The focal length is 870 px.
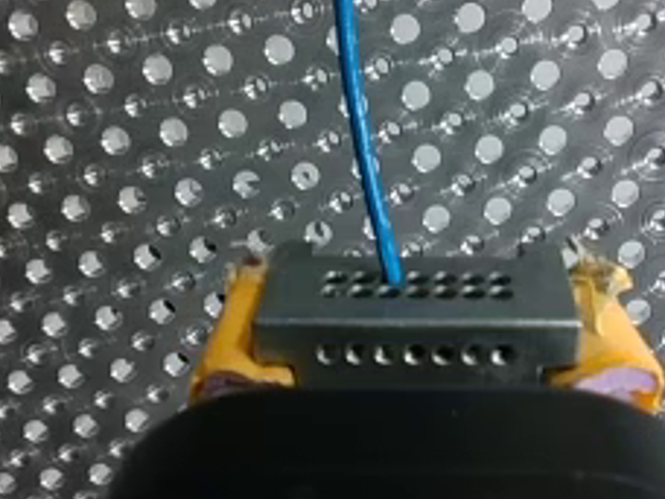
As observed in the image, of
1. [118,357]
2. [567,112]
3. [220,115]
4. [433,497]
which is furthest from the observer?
[118,357]

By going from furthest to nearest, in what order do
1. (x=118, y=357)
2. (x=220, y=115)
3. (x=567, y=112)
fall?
(x=118, y=357) → (x=220, y=115) → (x=567, y=112)

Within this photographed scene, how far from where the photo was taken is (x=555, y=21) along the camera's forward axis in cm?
25.2

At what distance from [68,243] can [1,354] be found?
0.173 feet

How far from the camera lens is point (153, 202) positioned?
297 mm

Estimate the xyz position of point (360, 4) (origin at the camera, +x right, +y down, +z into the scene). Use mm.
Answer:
(8, -73, 262)

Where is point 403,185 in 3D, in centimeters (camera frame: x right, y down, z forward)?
(2.3, -2.1, 27.8)

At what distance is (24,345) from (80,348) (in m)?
0.020

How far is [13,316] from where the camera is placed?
32.2 cm

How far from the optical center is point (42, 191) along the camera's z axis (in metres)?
0.304

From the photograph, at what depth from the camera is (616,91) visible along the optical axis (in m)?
0.254

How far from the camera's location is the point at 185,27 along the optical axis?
27.8 cm

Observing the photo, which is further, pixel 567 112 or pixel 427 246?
pixel 427 246

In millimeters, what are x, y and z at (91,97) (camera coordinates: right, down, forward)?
(-77, -49, 289)

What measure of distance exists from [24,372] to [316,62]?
158 millimetres

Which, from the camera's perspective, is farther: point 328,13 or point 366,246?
point 366,246

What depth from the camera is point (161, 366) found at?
0.316 metres

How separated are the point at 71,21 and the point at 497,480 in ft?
0.807

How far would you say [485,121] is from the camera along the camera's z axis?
0.265m

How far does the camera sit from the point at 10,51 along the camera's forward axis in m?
0.290

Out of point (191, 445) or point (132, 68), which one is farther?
point (132, 68)

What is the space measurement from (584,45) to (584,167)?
0.038 meters
